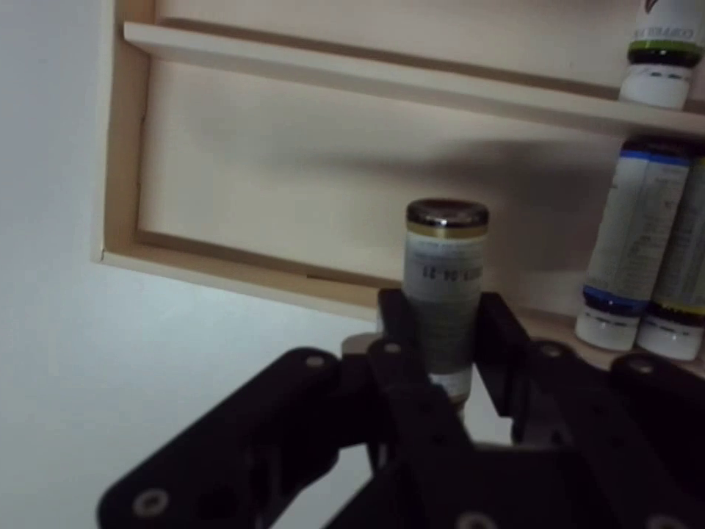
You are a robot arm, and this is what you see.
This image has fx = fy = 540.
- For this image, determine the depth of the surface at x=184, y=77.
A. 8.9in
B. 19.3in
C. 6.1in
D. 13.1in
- A
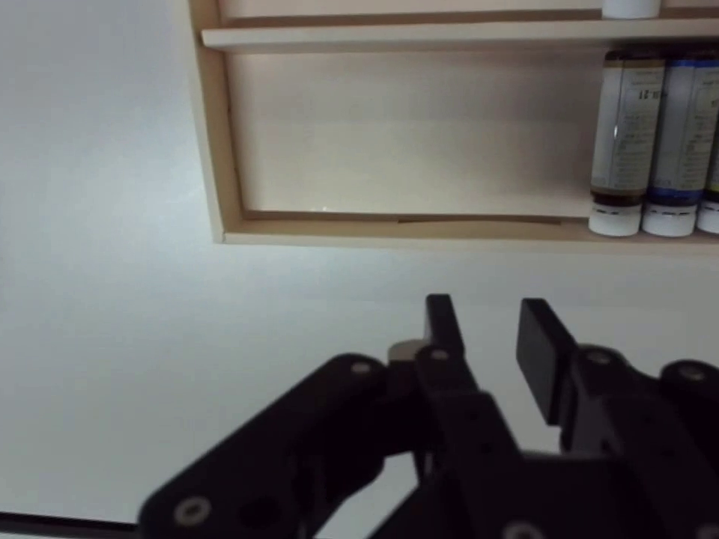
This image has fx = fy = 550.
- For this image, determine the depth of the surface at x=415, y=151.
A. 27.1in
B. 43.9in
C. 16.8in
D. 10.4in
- D
